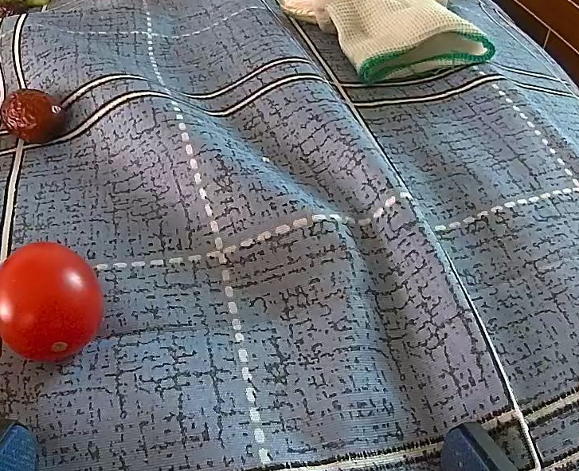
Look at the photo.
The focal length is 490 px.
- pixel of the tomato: (47, 300)
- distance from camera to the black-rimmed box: not in this picture
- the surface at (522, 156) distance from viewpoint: 17.5 cm
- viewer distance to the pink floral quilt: not in this picture
